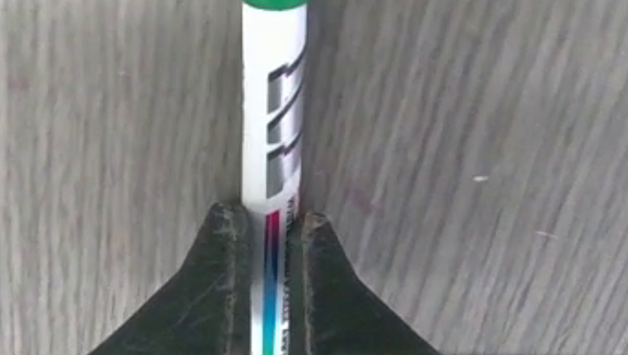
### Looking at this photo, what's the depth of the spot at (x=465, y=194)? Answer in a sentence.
The distance between the lens and the spot at (x=465, y=194) is 15.3cm.

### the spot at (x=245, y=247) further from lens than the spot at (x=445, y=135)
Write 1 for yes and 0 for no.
0

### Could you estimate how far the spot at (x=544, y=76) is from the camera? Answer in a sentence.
The camera sees the spot at (x=544, y=76) at a depth of 14.0cm.

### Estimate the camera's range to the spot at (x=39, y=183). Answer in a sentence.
The distance from the camera to the spot at (x=39, y=183) is 14.3cm.

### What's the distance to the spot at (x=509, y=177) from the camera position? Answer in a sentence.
Along the camera's viewing axis, the spot at (x=509, y=177) is 15.1cm out.

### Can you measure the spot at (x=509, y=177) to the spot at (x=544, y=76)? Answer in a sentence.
As the crow flies, the spot at (x=509, y=177) to the spot at (x=544, y=76) is 2.1cm.

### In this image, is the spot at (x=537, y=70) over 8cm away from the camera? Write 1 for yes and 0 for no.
1

